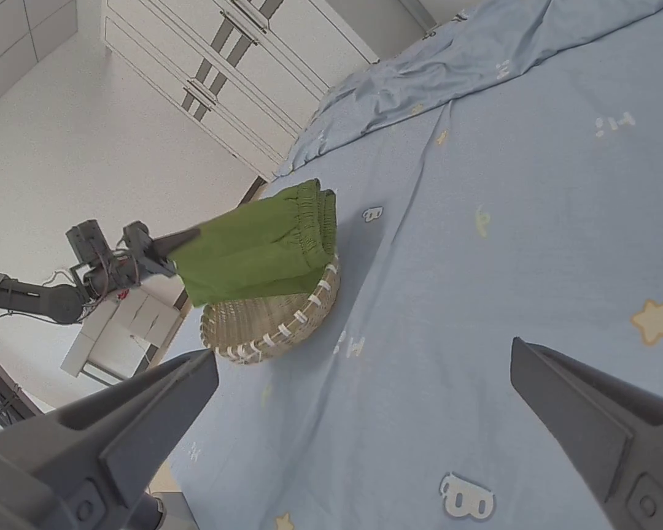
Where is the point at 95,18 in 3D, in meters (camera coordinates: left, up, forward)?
(2.467, 2.293, 2.152)

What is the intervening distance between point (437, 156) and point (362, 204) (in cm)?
17.6

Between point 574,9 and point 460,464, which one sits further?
point 574,9

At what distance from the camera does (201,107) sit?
1.985 m

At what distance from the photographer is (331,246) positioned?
0.492 meters

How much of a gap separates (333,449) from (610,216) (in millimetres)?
383

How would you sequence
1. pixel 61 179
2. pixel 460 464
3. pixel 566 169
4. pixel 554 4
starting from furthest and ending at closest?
pixel 61 179 > pixel 554 4 > pixel 566 169 > pixel 460 464

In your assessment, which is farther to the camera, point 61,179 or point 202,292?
point 61,179

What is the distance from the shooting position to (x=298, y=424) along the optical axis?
0.418m

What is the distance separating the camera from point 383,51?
1134 millimetres

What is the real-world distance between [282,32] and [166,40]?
88.9 cm

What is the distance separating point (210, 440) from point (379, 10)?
1648 mm

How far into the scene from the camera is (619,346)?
19.0cm

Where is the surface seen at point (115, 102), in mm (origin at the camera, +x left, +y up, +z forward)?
(2299, 1559, 2666)

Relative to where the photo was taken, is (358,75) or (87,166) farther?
(87,166)

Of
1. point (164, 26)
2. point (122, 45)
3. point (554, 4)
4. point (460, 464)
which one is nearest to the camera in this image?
point (460, 464)

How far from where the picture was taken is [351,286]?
0.500m

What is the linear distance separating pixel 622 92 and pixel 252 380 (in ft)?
2.337

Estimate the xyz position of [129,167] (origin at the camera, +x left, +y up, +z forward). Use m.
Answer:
(2.049, 0.893, 2.808)

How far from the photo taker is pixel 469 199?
0.402 metres

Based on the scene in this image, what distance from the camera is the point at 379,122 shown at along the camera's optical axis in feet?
2.510

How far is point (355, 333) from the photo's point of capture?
435 millimetres

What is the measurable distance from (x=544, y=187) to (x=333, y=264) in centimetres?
30.5
